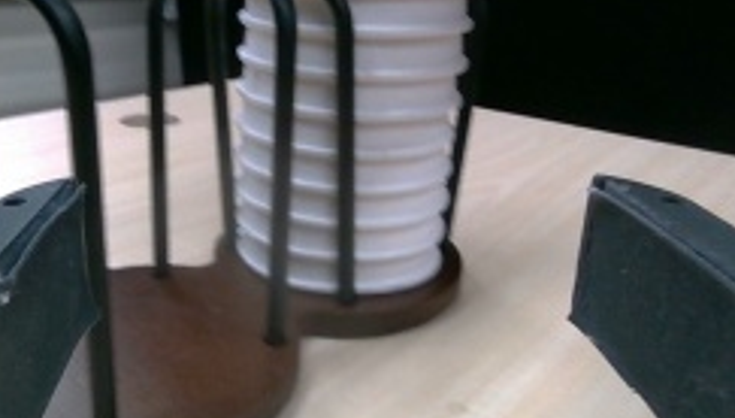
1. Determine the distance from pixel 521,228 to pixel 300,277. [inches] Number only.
5.9
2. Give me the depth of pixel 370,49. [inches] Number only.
8.5
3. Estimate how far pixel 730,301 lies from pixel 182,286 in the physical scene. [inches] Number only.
7.9
